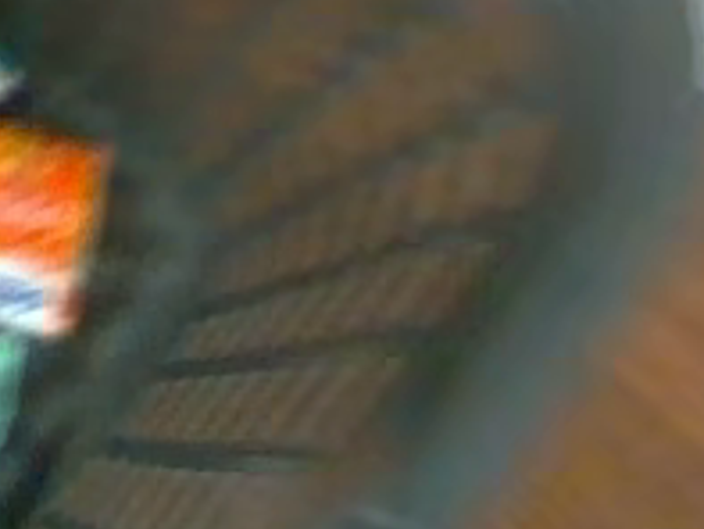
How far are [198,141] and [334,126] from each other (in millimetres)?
91

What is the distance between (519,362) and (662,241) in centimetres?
3.9

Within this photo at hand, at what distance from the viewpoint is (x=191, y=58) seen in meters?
0.41

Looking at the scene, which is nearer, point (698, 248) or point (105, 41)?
point (105, 41)

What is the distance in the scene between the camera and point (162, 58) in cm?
41.6

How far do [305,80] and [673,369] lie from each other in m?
0.28

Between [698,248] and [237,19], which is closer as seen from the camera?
[237,19]

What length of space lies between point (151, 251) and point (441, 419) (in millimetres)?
262

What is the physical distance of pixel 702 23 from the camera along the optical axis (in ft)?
0.85

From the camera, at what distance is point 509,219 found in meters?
0.27

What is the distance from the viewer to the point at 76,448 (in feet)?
1.46

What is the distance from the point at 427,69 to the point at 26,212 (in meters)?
0.18

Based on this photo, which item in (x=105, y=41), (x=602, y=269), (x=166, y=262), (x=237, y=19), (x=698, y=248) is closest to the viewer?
(x=602, y=269)

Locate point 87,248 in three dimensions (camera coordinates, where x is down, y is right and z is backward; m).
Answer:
(-0.006, -0.106, -0.462)

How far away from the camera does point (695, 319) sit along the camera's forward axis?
0.59 metres

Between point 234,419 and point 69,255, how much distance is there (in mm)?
127

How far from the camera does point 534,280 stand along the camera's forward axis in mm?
245

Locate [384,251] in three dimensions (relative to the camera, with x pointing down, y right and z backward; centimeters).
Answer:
(-0.4, 0.7, -33.1)

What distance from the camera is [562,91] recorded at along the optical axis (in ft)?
0.90

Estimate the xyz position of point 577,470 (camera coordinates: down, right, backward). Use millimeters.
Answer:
(90, 94, -558)

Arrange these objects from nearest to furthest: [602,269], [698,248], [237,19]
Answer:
[602,269], [237,19], [698,248]

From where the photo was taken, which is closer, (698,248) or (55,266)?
(55,266)

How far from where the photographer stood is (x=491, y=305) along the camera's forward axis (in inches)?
9.73
